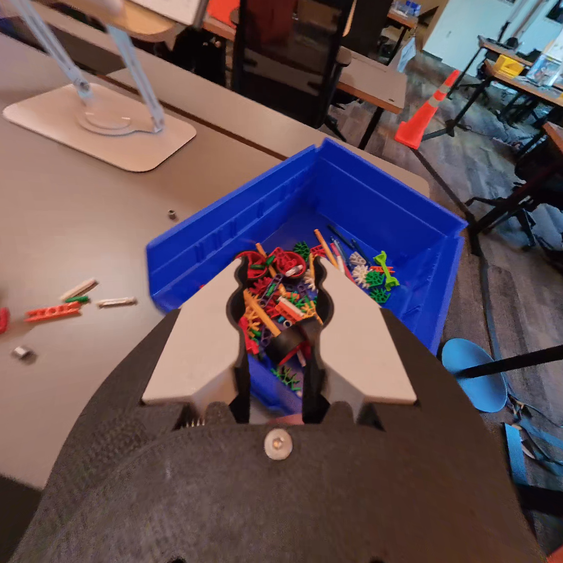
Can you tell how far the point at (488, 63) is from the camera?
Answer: Looks like 114.7 in.
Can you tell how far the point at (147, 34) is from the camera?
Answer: Looks like 9.1 in.
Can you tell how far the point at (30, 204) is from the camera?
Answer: Looks like 10.8 in.
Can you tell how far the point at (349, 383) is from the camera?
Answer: Looks like 2.6 in.
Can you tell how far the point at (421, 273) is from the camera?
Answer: Looks like 11.4 in.
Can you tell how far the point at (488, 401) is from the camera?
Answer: Looks like 45.5 in.
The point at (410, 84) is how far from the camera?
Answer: 163.2 in from the camera.
